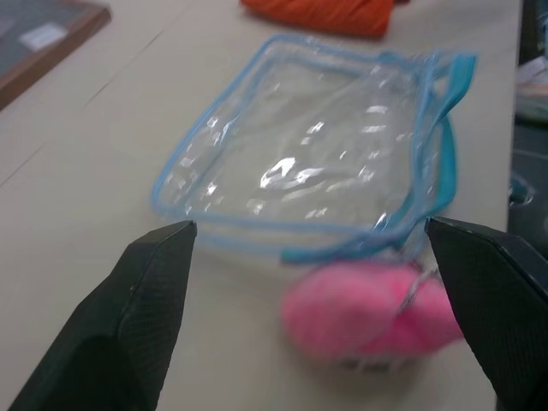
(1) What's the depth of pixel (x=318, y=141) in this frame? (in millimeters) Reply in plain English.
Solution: Pixel (x=318, y=141) has a depth from the camera of 292 mm.
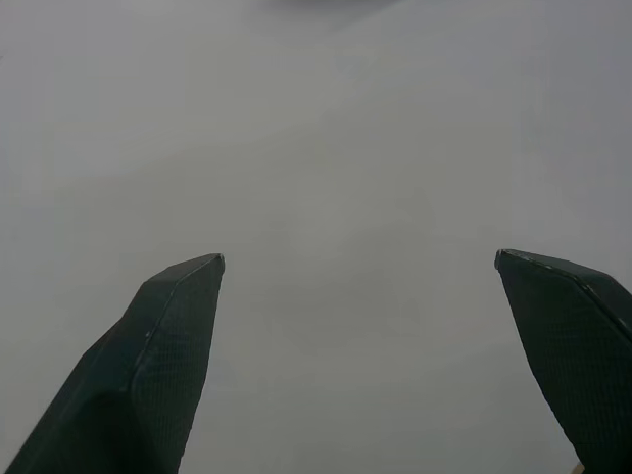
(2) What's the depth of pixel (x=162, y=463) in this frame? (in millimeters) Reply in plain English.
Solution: Pixel (x=162, y=463) has a depth from the camera of 63 mm.
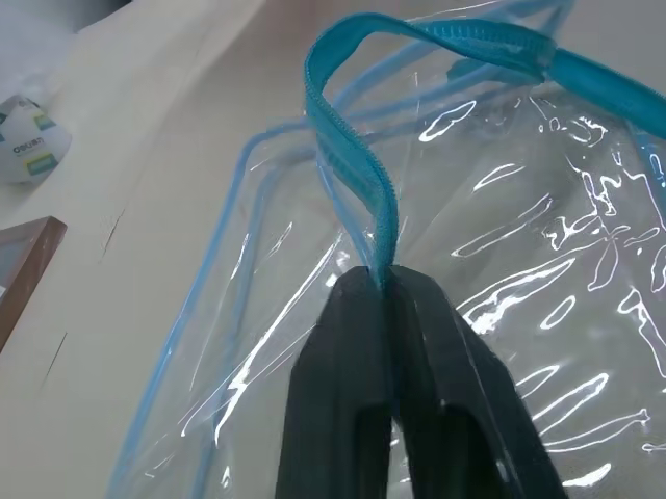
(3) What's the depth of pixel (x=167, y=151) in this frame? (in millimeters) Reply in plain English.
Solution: Pixel (x=167, y=151) has a depth from the camera of 314 mm.
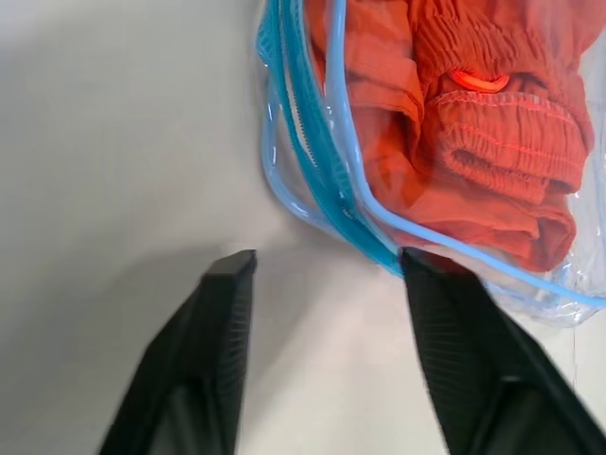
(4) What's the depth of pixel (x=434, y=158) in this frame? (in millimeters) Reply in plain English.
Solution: Pixel (x=434, y=158) has a depth from the camera of 142 mm.
